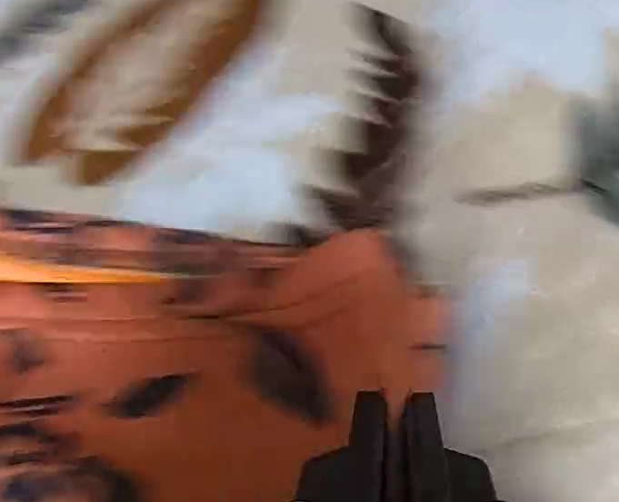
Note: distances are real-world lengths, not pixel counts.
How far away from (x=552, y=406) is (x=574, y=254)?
4.8 centimetres

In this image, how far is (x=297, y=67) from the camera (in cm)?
23.6

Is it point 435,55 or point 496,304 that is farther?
point 435,55

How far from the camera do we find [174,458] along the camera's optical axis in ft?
0.424

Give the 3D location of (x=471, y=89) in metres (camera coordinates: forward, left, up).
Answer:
(0.201, -0.061, 0.062)

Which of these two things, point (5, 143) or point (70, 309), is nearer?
point (70, 309)

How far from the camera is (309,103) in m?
0.225

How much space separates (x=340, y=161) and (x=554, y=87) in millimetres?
87

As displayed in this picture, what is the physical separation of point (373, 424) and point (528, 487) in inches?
2.29

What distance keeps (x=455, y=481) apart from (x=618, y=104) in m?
0.165

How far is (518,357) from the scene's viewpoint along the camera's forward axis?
143mm

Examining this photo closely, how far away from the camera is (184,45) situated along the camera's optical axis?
258 mm

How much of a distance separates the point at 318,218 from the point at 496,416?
0.306 ft

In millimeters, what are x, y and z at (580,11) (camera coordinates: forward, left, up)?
(209, -116, 108)

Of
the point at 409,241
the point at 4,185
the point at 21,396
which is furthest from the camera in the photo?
the point at 4,185

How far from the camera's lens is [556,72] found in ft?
0.636

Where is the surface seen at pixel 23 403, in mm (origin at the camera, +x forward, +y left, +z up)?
(144, 85, -43)

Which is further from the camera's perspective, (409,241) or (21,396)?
(409,241)

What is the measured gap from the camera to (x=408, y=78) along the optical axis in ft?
0.712

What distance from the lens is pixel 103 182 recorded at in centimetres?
22.9

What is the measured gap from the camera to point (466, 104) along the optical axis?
0.651ft

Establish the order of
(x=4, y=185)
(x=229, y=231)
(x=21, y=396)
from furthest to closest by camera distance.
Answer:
(x=4, y=185) → (x=229, y=231) → (x=21, y=396)

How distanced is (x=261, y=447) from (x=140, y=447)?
0.033m
